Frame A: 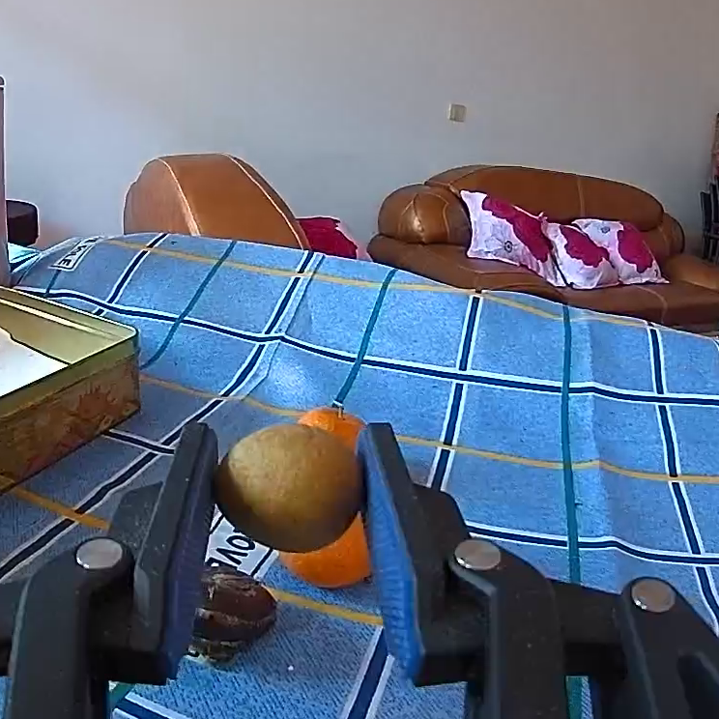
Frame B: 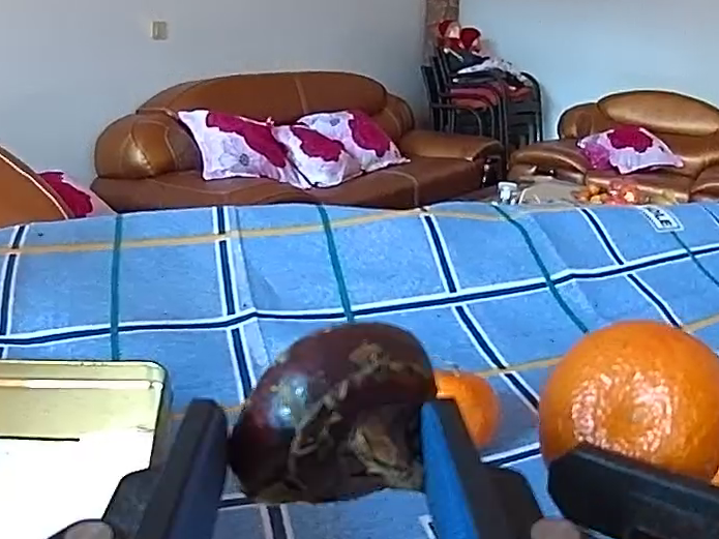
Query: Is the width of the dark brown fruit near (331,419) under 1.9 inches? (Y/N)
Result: Y
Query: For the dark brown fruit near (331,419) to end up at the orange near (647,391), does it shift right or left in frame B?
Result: right
